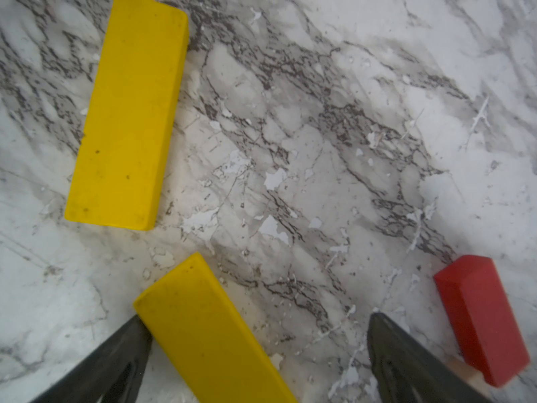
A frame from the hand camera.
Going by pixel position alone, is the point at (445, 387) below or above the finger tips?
In the photo, the point at (445, 387) is below the finger tips.

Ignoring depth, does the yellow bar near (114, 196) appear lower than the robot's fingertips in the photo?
Nope.

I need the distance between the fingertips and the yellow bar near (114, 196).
The fingertips are 7.6 cm from the yellow bar near (114, 196).

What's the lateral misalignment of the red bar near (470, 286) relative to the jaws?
Estimate: 11.8 cm right.

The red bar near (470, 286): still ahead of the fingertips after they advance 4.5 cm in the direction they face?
Nope.

